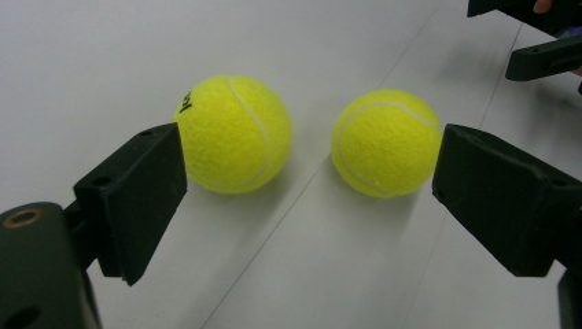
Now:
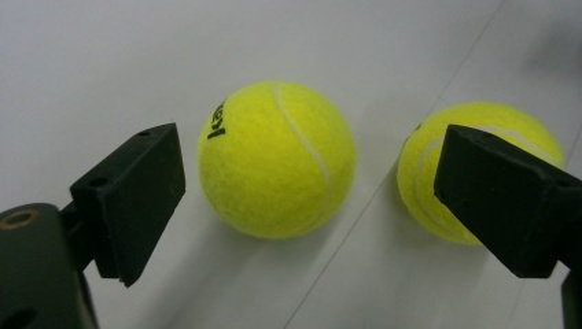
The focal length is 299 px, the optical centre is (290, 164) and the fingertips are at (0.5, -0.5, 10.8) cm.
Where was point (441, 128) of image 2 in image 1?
[355, 108]
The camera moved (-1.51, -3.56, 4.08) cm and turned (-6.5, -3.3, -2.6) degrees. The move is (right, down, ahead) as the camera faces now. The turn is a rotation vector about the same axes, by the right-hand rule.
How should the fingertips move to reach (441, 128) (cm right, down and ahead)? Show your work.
In image 1: (355, 108)
Lens distortion: small
Without the rotation = (355, 108) rotated by (6.5, 3.3, 2.6) degrees = (379, 74)
Shift in x = 379 - 441 = -62 px
Pixels from centre = 379 - 290 = 89 px
Depth = (focal length × move right - pixels from centre × move ahead) / shift = (299 × (-1.51) - 89 × 4.08) / (-62) = (-451.49 - 363.12) / (-62) = -814.61 / (-62) = 13.1 cm
Right of the camera = (x - centre x) × depth / focal length = (441 - 290) × 13.1 / 299 = 6.6 cm
Down from the camera = (y - centre y) × depth / focal length = (128 - 164) × 13.1 / 299 = -1.6 cm
Offset = (right, down, depth) - fingertips = (6.6, -1.6, 13.1) - (0.5, -0.5, 10.8) = (6.1, -1.1, 2.3) cm
If I closed now, would that point be between the fingertips? no
